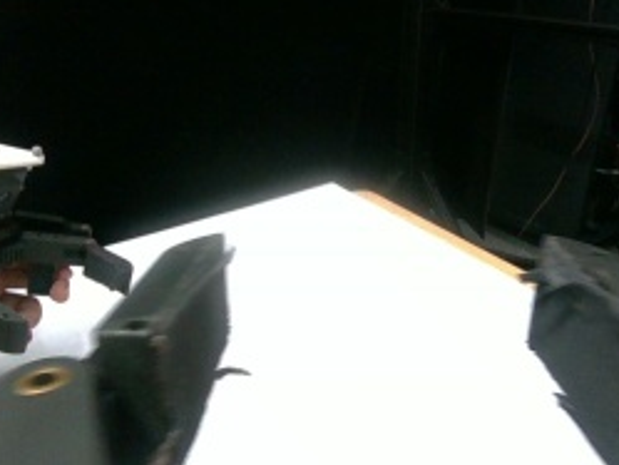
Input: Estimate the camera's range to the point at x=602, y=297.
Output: 7.8cm
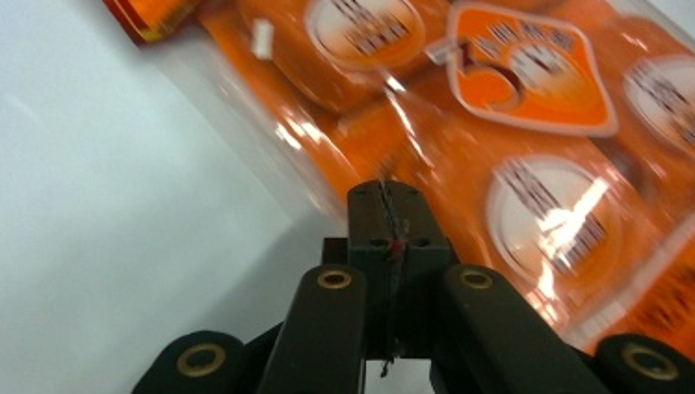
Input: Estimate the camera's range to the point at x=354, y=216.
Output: 8.6cm
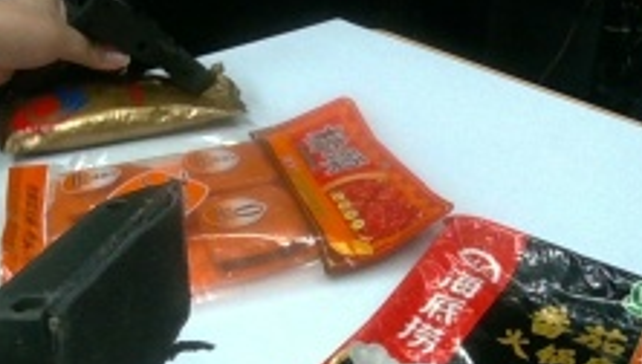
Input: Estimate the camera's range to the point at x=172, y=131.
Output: 52.8cm
